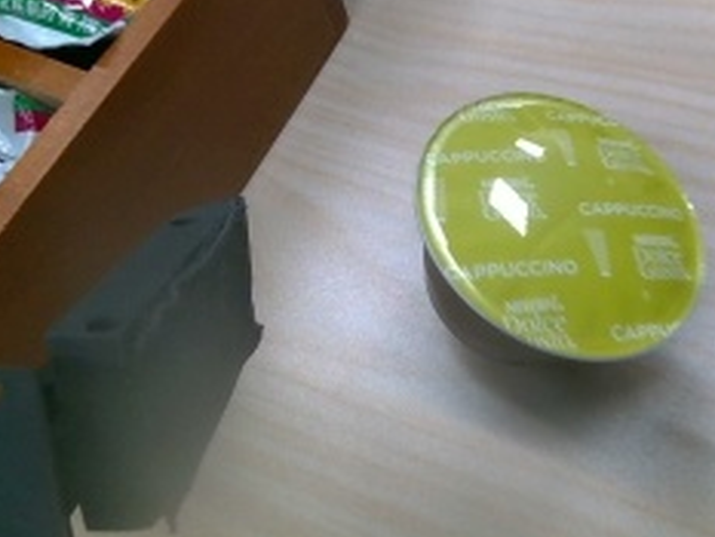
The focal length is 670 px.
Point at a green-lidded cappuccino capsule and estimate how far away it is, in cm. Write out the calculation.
Position in the image: (556, 213)
Endpoints: (421, 228), (698, 228)
Apparent size = 698 - 421 = 277 px
Physical size ≈ 4.5 cm
Depth = focal length × physical size / apparent size = 670 × 4.5 / 277 = 10.9 cm
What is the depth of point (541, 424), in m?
0.132
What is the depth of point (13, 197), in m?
0.113
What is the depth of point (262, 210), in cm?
16.5
